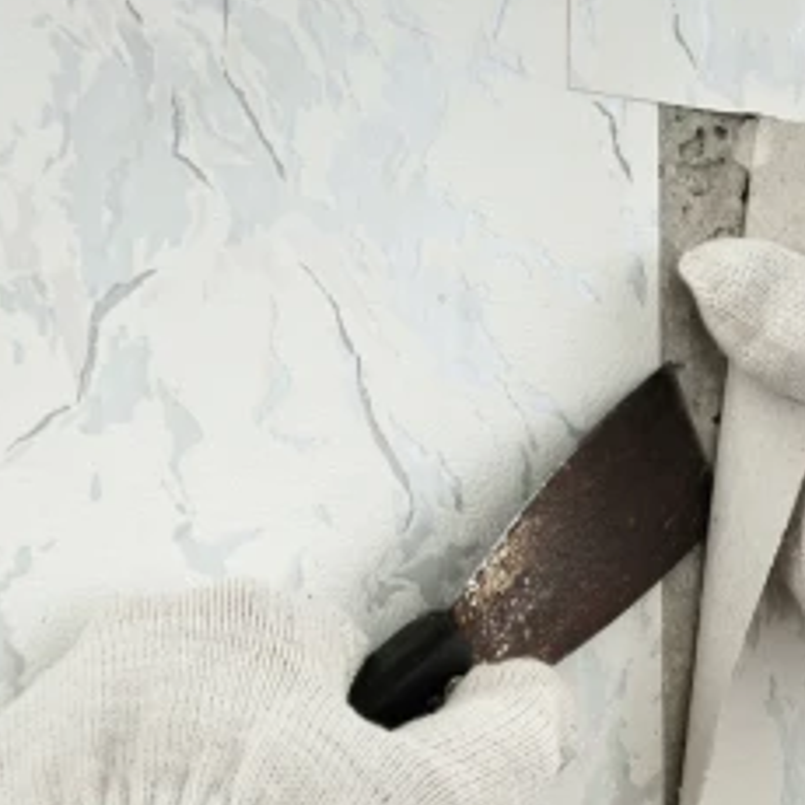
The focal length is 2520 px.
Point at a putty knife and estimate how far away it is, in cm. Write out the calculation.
Location: (561, 558)
Edge pixels: (376, 722), (694, 439)
Span in pixels = sqrt((694 - 376)^2 + (722 - 439)^2) = 426 px
Actual span: about 11.5 cm
Distance from the camera = focal length * actual span / span in pixels = 2520 * 11.5 / 426 = 68.0 cm
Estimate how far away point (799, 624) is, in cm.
74.2
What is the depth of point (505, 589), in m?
0.667
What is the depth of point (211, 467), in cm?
65.0
